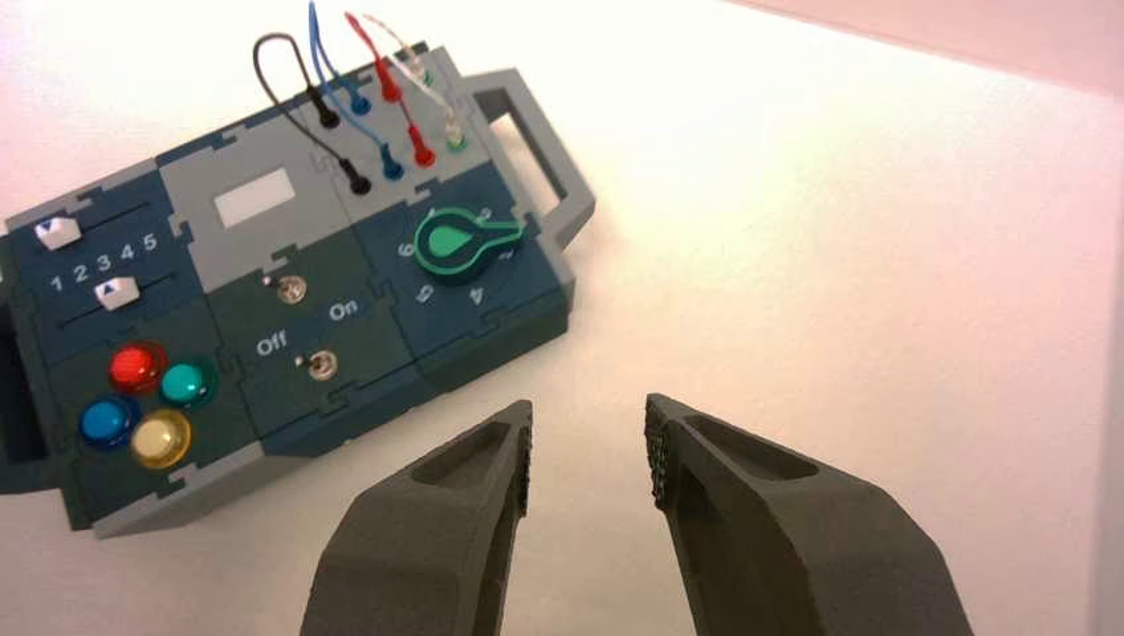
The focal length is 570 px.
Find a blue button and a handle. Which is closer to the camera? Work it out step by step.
Blue button: at (106, 423), depth: about 31.6 cm
Handle: at (497, 89), depth: about 38.7 cm
Compare the depths: 31.6 < 38.7
Closer to the camera: blue button
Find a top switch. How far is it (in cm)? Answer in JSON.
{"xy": [56, 231], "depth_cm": 34.2}
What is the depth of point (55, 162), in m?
0.46
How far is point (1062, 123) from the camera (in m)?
0.47
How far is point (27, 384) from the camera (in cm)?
35.1
